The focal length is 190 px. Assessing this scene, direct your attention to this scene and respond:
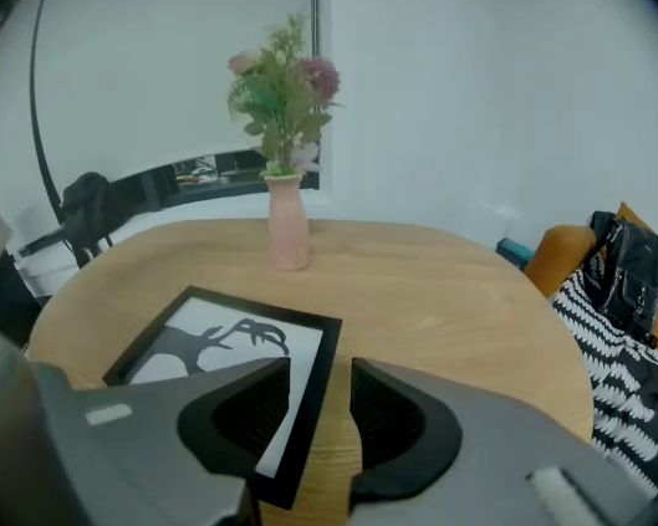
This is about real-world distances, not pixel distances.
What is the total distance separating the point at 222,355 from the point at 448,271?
1.010 feet

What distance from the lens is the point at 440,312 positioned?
0.19 m

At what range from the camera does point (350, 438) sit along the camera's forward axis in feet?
0.32

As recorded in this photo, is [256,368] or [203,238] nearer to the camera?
[256,368]

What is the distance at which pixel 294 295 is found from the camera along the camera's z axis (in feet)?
0.71

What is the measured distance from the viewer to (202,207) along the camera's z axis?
81.6cm

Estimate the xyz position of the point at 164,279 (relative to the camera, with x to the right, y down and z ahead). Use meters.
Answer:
(-0.252, 0.024, 0.230)

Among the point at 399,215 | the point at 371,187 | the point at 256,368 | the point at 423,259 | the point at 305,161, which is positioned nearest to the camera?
the point at 256,368

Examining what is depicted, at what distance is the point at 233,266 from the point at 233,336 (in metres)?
0.14

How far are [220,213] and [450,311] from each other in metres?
0.89

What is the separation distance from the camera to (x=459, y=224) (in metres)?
1.02

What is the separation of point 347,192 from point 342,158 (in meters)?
0.14

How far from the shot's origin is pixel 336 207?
2.631ft

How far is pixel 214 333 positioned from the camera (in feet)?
0.52

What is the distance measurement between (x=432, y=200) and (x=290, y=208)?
920 millimetres

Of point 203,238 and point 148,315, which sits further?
point 203,238

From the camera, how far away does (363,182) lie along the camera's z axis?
0.76 m

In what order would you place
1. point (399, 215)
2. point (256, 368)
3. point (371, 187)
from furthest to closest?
point (399, 215)
point (371, 187)
point (256, 368)

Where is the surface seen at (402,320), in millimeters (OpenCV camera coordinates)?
(77, 60, 186)

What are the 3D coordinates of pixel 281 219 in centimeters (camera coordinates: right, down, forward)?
(-5.6, -5.3, 21.7)

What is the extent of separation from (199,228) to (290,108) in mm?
370

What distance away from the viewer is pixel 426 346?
0.521ft
